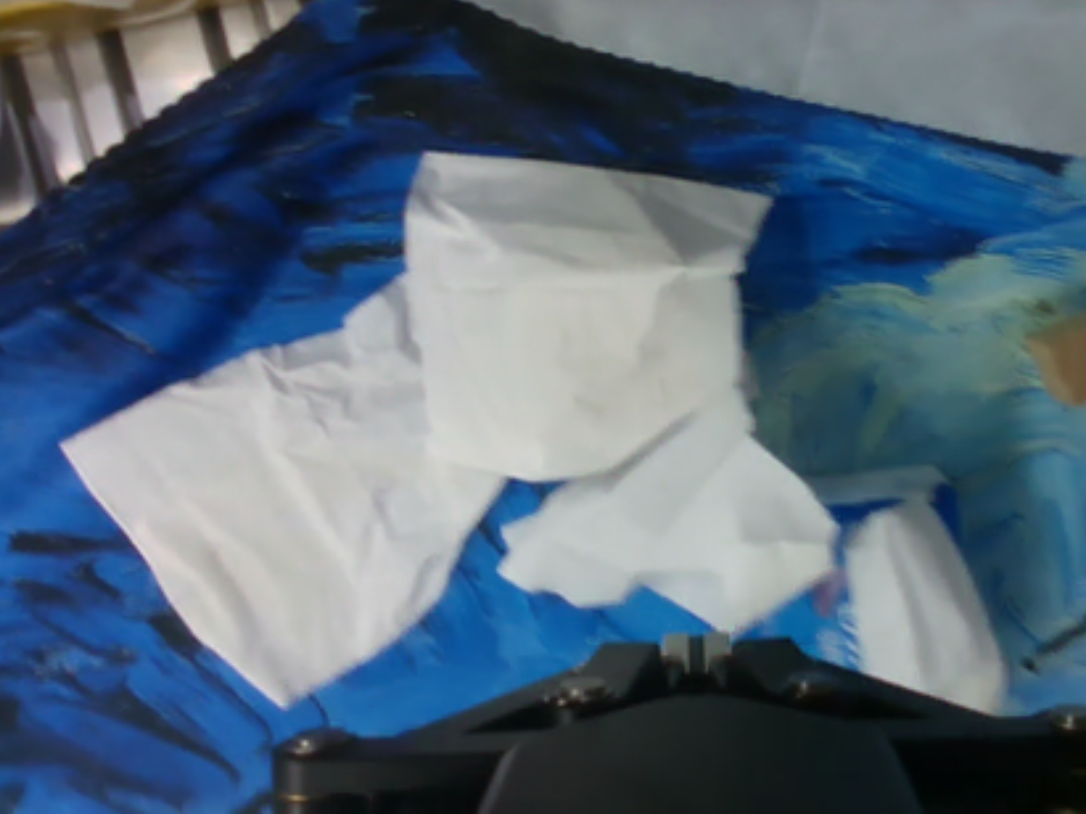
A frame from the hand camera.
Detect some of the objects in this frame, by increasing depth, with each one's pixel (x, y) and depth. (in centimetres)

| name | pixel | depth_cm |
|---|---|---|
| crumpled white paper | [920, 617] | 42.8 |
| crumpled white paper | [706, 519] | 44.0 |
| crumpled white paper | [302, 506] | 48.0 |

